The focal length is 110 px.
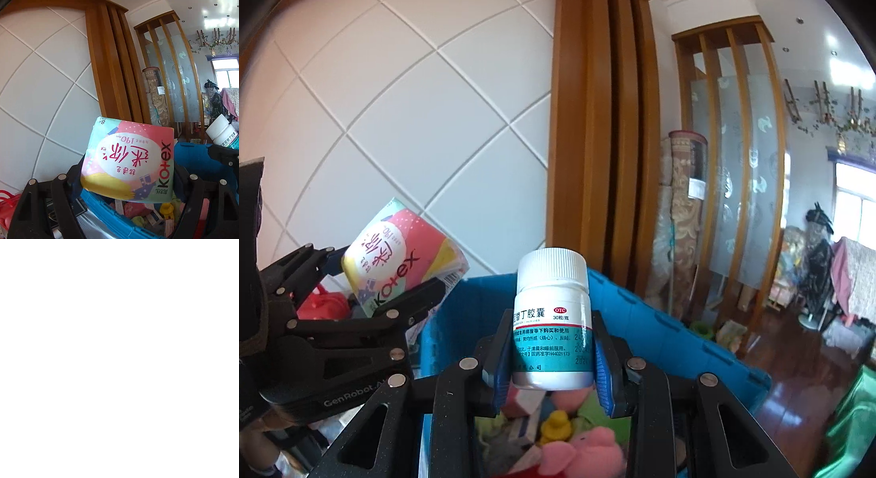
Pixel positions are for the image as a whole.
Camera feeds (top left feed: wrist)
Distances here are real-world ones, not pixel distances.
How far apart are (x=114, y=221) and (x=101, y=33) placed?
1.122 meters

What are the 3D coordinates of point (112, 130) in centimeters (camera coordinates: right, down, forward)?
(-0.6, 1.0, 9.9)

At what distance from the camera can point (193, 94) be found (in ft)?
3.679

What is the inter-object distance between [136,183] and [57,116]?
711mm

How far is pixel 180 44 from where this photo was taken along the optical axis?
102.5cm

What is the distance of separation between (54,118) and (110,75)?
1.658ft

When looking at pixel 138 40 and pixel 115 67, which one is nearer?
pixel 115 67

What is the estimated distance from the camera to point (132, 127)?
0.325 ft

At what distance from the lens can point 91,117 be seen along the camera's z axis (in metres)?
0.822

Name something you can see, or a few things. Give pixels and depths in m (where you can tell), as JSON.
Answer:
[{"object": "Kotex pack", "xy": [127, 162], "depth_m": 0.082}, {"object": "red case", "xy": [4, 207]}]

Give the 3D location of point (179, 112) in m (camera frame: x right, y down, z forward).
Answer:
(0.769, -0.101, 1.323)

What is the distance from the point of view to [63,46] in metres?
0.640

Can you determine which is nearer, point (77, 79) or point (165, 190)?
point (165, 190)

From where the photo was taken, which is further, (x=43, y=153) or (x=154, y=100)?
(x=154, y=100)

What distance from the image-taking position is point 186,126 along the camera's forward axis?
1248 mm

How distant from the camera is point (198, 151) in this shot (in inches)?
14.15

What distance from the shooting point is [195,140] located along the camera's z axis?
4.143 ft

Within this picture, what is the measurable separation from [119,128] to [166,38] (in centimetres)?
156.0
